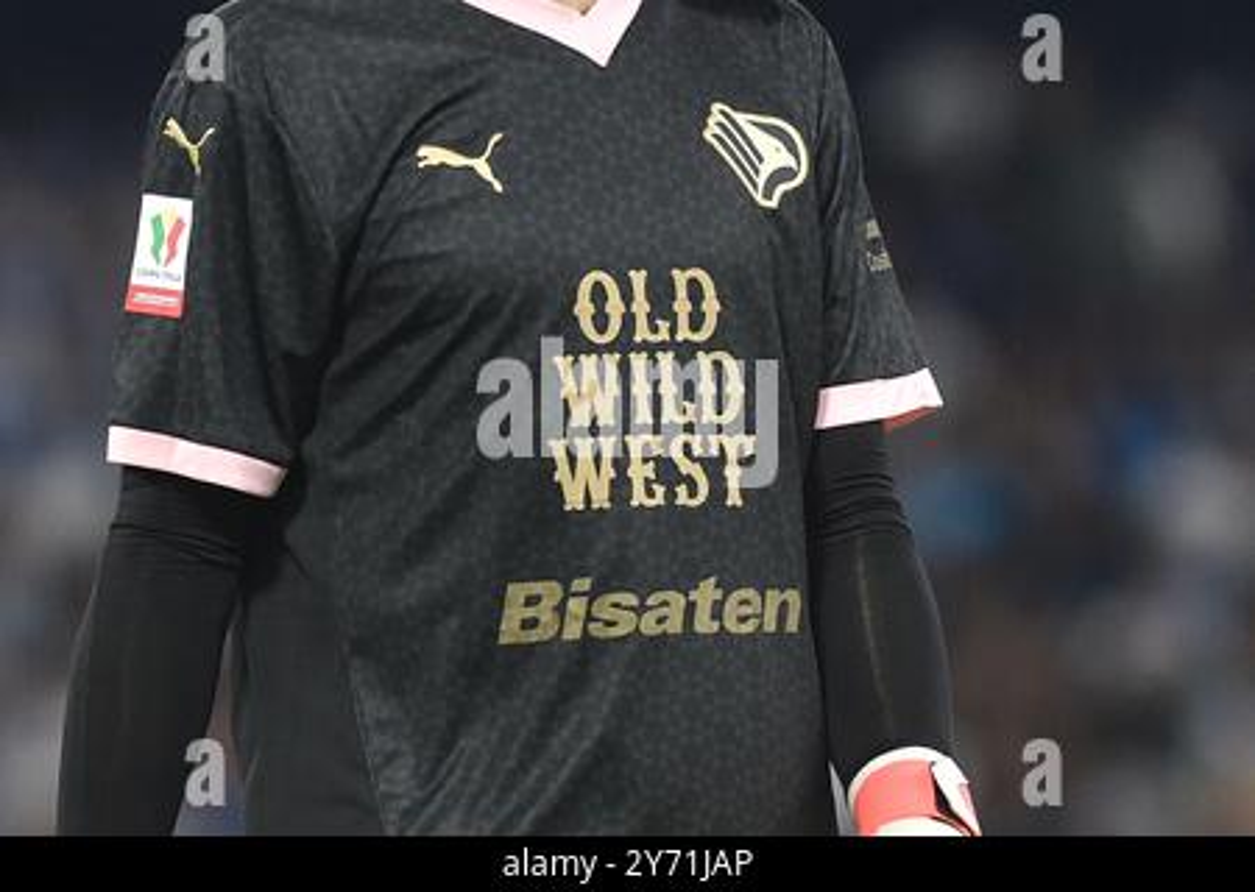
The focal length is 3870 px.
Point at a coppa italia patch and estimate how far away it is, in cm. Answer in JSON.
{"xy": [160, 257], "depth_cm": 299.6}
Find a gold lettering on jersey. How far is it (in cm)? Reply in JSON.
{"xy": [642, 611], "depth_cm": 298.2}
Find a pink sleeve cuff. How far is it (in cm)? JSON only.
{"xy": [193, 461], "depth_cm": 295.9}
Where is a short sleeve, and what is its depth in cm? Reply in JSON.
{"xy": [221, 299], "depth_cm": 298.1}
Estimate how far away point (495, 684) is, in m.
2.97
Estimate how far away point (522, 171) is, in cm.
300.4
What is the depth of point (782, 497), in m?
3.07
